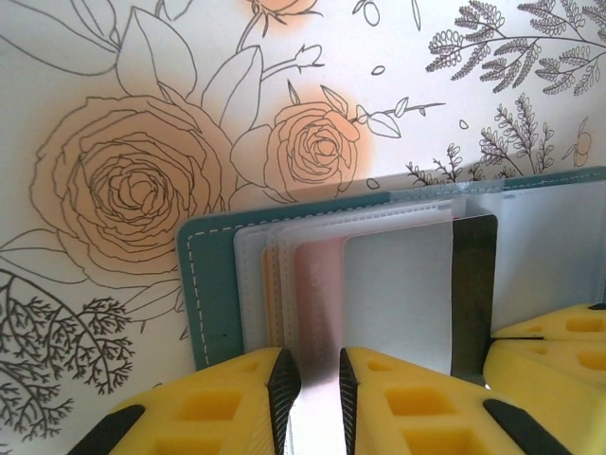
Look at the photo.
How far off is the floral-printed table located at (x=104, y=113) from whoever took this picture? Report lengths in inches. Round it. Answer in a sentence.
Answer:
The distance between the lens and the floral-printed table located at (x=104, y=113) is 3 inches.
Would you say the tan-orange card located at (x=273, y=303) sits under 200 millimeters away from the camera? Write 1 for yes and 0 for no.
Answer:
1
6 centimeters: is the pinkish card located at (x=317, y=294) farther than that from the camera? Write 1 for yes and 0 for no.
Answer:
1
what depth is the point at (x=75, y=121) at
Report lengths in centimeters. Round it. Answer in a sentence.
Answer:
The point at (x=75, y=121) lies at roughly 7 centimeters from the camera.
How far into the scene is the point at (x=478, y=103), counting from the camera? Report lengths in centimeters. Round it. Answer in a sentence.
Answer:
The point at (x=478, y=103) sits 12 centimeters from the camera.
